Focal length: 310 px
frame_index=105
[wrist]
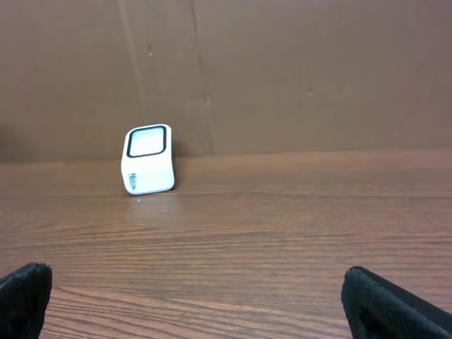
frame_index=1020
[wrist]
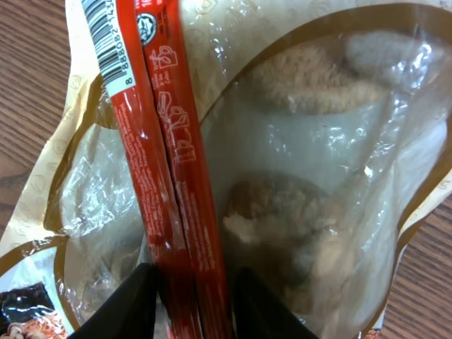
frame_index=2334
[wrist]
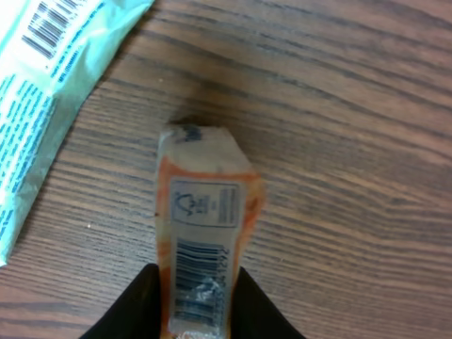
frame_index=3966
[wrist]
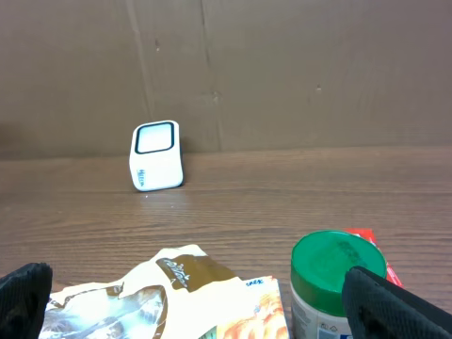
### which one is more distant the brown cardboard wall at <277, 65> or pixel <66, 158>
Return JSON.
{"value": "pixel <66, 158>"}

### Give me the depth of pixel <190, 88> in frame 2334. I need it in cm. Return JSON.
{"value_cm": 11.7}

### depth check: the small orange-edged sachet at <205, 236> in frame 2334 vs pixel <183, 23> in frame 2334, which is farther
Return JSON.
{"value": "pixel <183, 23> in frame 2334"}

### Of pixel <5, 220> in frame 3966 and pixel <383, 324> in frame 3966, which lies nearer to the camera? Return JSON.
{"value": "pixel <383, 324> in frame 3966"}

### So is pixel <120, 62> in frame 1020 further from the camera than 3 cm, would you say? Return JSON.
{"value": true}

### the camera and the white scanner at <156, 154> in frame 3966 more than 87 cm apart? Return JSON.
{"value": false}

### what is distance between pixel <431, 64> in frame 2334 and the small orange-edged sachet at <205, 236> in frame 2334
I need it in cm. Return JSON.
{"value_cm": 10.7}

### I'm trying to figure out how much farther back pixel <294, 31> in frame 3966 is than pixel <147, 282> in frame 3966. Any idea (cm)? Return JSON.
{"value_cm": 23.0}

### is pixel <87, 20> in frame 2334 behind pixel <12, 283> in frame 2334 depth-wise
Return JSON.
{"value": false}

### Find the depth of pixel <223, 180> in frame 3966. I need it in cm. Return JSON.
{"value_cm": 53.8}

